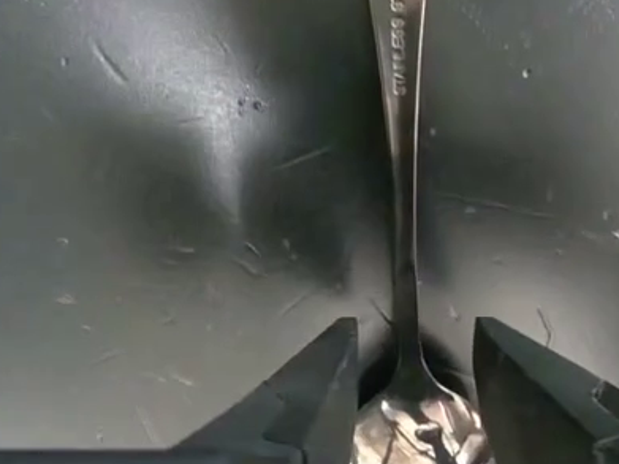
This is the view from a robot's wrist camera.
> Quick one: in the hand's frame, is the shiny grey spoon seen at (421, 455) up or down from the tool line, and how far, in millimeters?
34mm down
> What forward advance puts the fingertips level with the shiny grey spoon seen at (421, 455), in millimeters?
5mm
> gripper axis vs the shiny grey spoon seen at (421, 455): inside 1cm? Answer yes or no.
no
